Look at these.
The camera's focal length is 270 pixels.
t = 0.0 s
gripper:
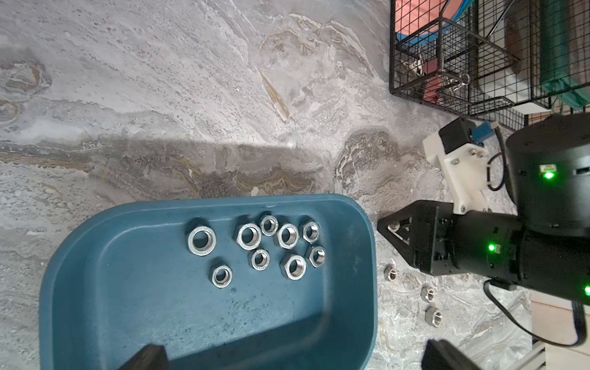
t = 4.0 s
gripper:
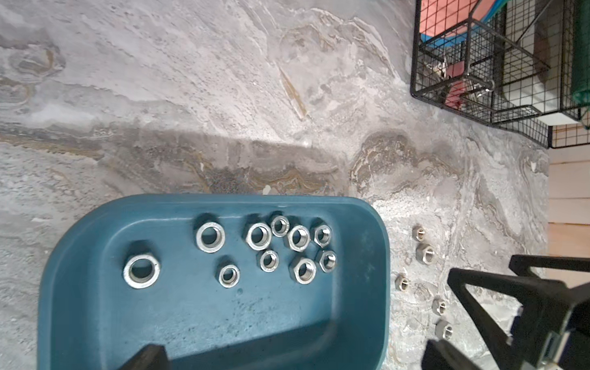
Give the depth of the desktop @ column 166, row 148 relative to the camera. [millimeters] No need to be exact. around 220 millimetres
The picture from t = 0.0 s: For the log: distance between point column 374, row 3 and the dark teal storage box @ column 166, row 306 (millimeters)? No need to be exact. around 401 millimetres
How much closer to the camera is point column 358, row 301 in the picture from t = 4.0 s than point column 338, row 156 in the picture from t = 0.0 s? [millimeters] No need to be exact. 52 millimetres
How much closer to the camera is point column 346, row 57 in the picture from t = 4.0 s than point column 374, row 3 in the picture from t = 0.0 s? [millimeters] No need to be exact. 55 millimetres
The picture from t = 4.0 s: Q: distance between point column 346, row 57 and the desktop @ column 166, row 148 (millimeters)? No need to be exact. around 209 millimetres
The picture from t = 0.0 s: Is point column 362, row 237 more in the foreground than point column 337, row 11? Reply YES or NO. YES
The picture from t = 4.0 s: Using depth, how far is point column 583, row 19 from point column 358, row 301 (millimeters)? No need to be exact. around 459 millimetres
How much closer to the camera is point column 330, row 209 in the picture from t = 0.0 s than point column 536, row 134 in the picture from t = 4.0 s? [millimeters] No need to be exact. 246 millimetres
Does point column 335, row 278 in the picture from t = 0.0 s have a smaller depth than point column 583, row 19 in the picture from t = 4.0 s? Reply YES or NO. YES
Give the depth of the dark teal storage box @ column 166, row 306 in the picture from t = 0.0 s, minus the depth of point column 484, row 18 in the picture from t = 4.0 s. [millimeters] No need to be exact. -82 millimetres
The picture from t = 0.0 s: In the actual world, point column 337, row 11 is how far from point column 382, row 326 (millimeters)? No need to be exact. around 370 millimetres
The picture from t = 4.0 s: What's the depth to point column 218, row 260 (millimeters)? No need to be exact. around 235 millimetres
